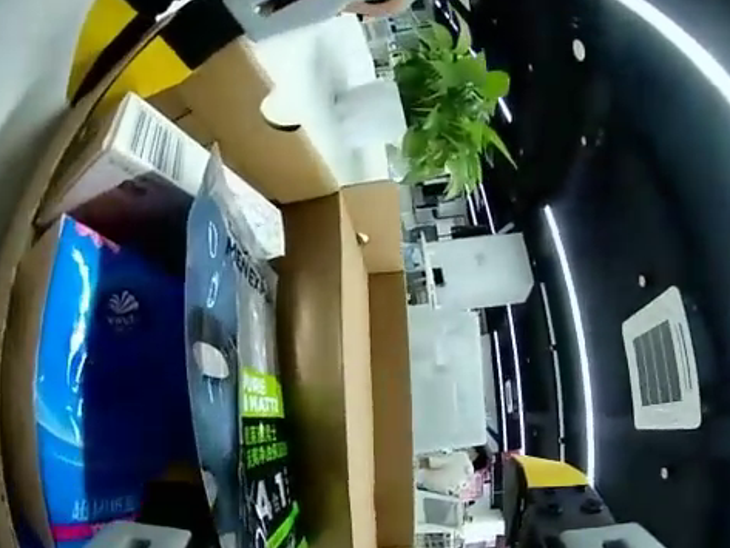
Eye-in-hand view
Input: nearer the camera? the point at (238, 307) or the point at (619, 227)
Output: the point at (238, 307)
Input: What's the depth of the point at (199, 412) in this frame?
Output: approx. 6.7 cm
Input: Which is closest to the camera between the point at (574, 321) and the point at (426, 315)?
Output: the point at (426, 315)
